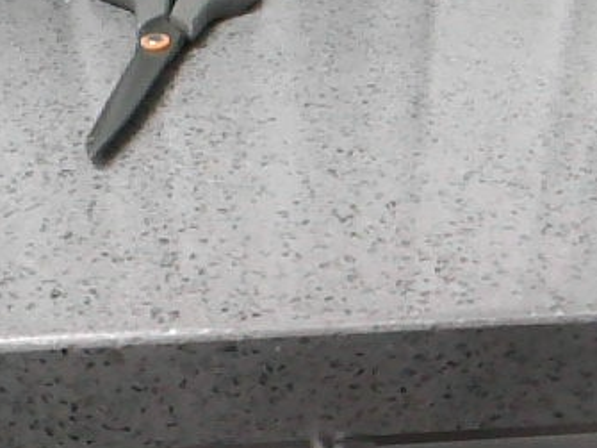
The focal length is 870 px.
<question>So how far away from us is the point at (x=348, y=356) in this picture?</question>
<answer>0.218 m</answer>
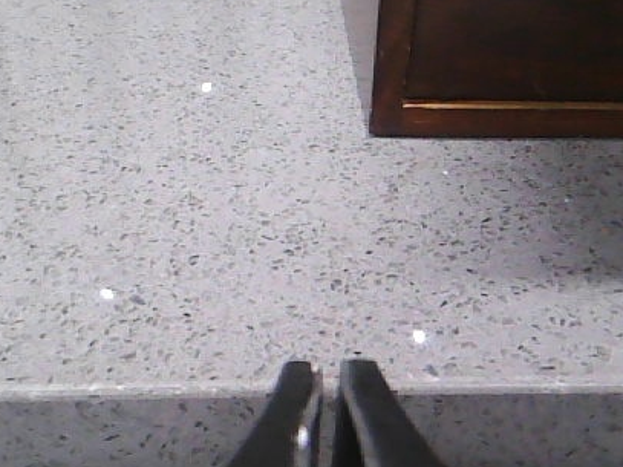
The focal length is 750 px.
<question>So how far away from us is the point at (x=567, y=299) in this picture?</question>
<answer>0.214 m</answer>
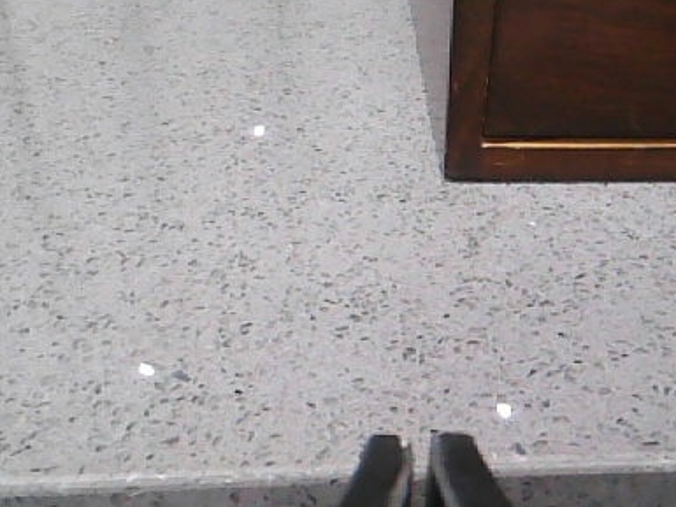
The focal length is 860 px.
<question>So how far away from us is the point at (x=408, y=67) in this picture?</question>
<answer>0.371 m</answer>
